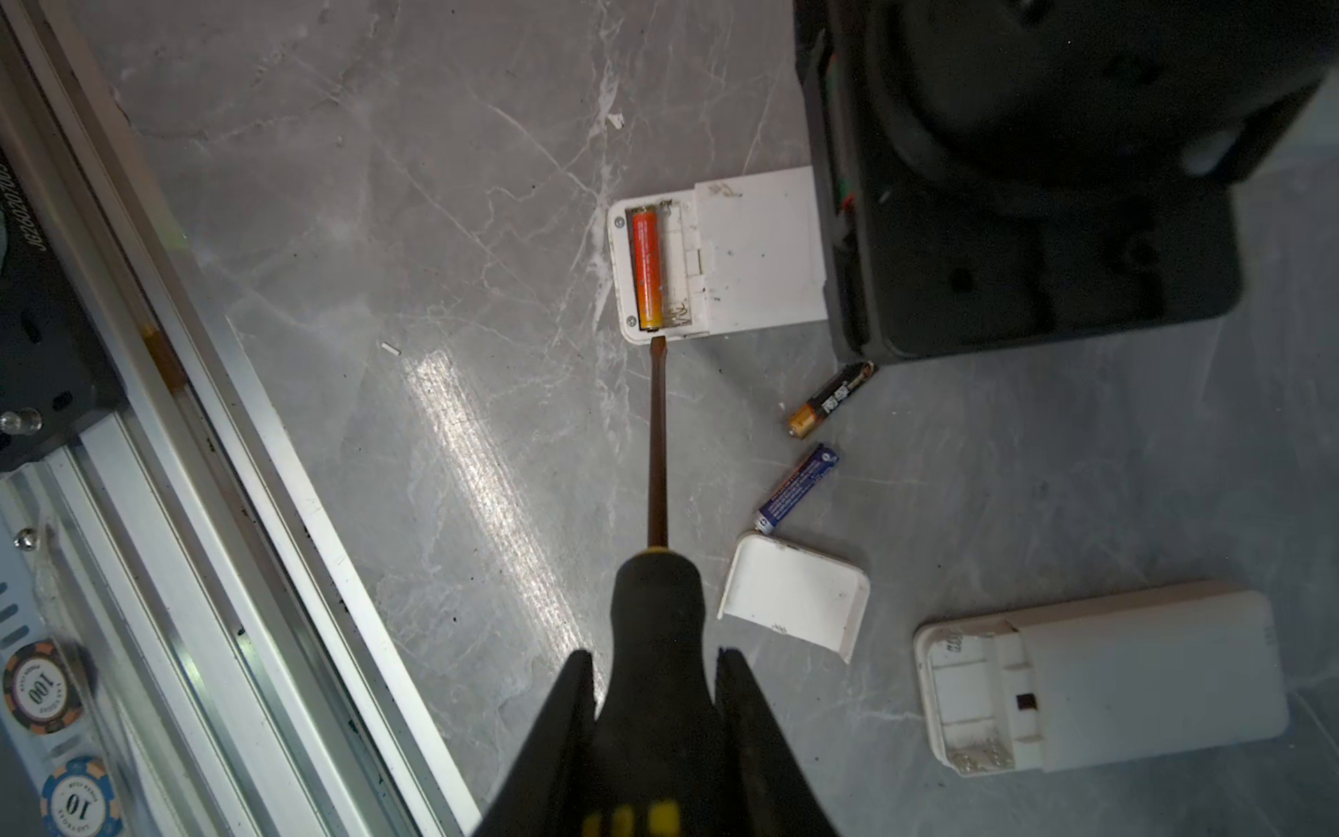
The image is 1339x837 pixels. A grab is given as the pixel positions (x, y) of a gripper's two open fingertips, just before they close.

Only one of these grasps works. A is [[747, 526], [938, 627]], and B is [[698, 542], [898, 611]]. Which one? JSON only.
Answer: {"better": "B", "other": "blocked"}

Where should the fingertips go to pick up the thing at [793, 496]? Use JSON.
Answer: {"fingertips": [[716, 483], [913, 568]]}

